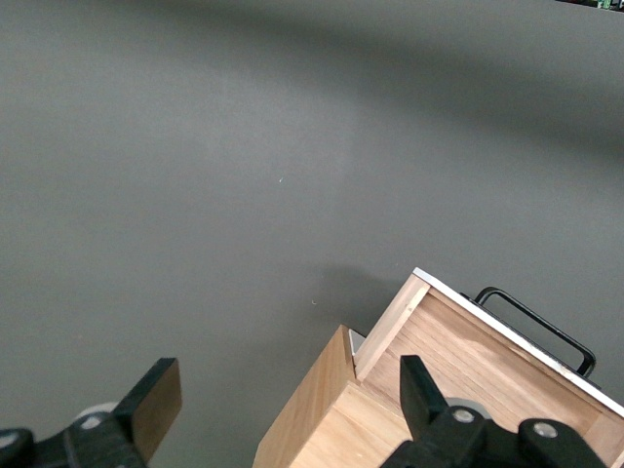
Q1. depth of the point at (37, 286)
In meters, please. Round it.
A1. 0.63

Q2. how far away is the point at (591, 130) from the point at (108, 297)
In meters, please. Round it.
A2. 0.81

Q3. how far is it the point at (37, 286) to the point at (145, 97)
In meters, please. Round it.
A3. 0.36

